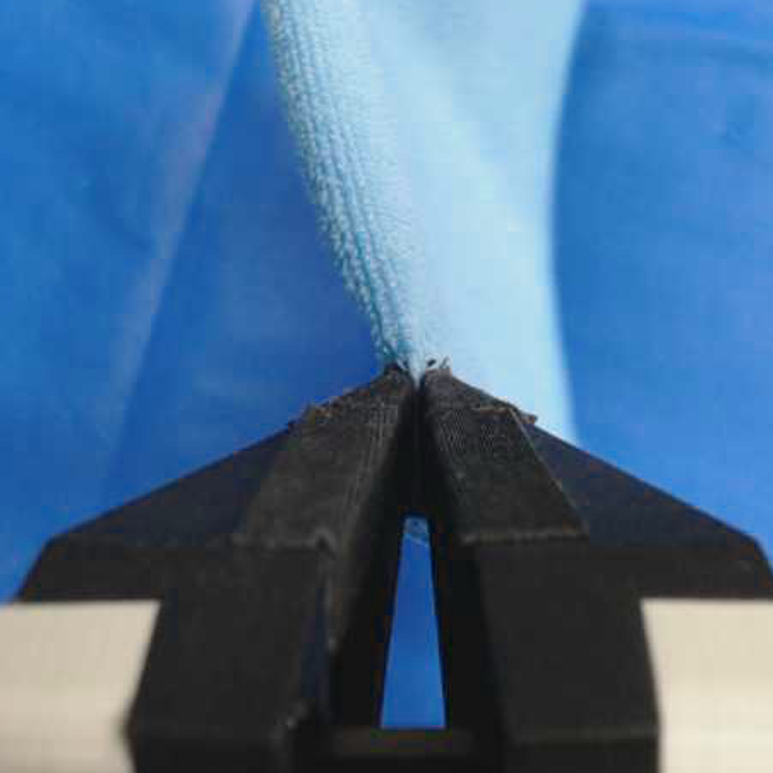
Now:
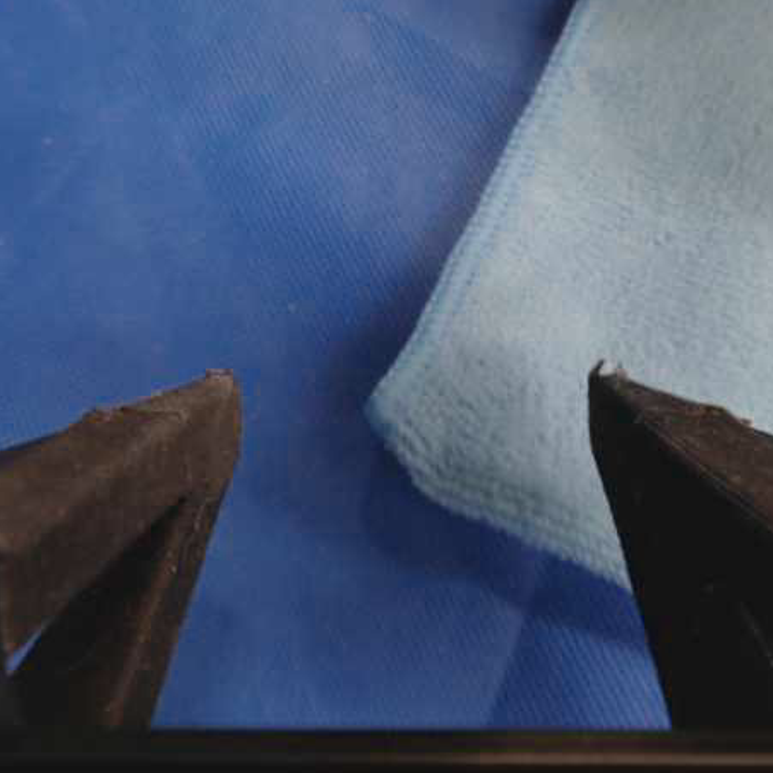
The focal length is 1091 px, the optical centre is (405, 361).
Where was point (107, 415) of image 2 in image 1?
on the gripper
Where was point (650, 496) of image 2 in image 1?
on the gripper
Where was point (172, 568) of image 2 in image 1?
on the gripper
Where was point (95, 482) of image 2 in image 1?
on the gripper
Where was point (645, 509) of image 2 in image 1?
on the gripper
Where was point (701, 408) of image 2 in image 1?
on the gripper
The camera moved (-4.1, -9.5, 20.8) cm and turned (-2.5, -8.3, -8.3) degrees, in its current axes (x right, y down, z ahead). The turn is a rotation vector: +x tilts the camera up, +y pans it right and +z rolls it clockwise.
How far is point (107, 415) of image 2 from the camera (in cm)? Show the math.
Match in image 1: it moves with the camera, so can't triangulate
Estimated depth ~ 13.6 cm
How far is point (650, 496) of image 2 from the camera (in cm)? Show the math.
Match in image 1: it moves with the camera, so can't triangulate
Estimated depth ~ 13.6 cm
